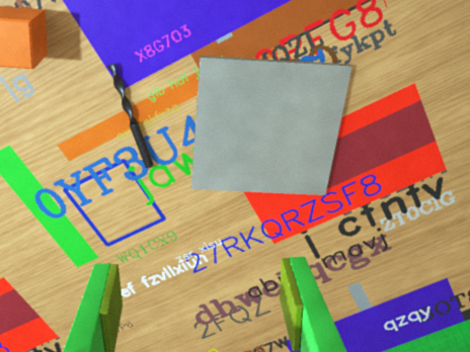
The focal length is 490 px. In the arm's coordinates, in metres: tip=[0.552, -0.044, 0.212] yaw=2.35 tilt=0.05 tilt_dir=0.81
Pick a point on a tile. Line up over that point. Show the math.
Tile: pixel (266, 124)
Where the gripper would land: (192, 69)
Error right in the image ≈ 0.053 m
Error up in the image ≈ -0.044 m
Image right, in the arm's axes = (cos(yaw), sin(yaw)) = (cos(2.35), sin(2.35)) = (-0.703, 0.711)
Image up, in the arm's axes = (-sin(yaw), cos(yaw)) = (-0.711, -0.703)
Move = error right × image right + error up × image up = 0.053 × (-0.703, 0.711) + (-0.044) × (-0.711, -0.703) = (-0.006, 0.069) m
Goal = tip + move = (0.552, -0.044) + (-0.006, 0.069) = (0.546, 0.025) m
Length of the move = √((-0.006)² + 0.069²) = 0.069 m
Lined up already (within 0.02 m)? 0.069 ≥ 0.02, so no
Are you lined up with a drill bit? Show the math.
Drill bit: pixel (133, 120)
Where the gripper would land: (192, 69)
Error right in the image ≈ -0.046 m
Error up in the image ≈ -0.036 m
Image right, in the arm's axes = (cos(yaw), sin(yaw)) = (cos(2.35), sin(2.35)) = (-0.703, 0.711)
Image up, in the arm's axes = (-sin(yaw), cos(yaw)) = (-0.711, -0.703)
Move = error right × image right + error up × image up = -0.046 × (-0.703, 0.711) + (-0.036) × (-0.711, -0.703) = (0.058, -0.007) m
Goal = tip + move = (0.552, -0.044) + (0.058, -0.007) = (0.610, -0.051) m
Length of the move = √(0.058² + (-0.007)²) = 0.058 m
Lined up (within 0.02 m)? 0.058 ≥ 0.02, so no
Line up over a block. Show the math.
Block: pixel (13, 36)
Where the gripper would land: (192, 69)
Error right in the image ≈ -0.110 m
Error up in the image ≈ 0.037 m
Image right, in the arm's axes = (cos(yaw), sin(yaw)) = (cos(2.35), sin(2.35)) = (-0.703, 0.711)
Image up, in the arm's axes = (-sin(yaw), cos(yaw)) = (-0.711, -0.703)
Move = error right × image right + error up × image up = -0.110 × (-0.703, 0.711) + 0.037 × (-0.711, -0.703) = (0.051, -0.104) m
Goal = tip + move = (0.552, -0.044) + (0.051, -0.104) = (0.603, -0.148) m
Length of the move = √(0.051² + (-0.104)²) = 0.116 m
Lined up already (within 0.02 m)? 0.116 ≥ 0.02, so no
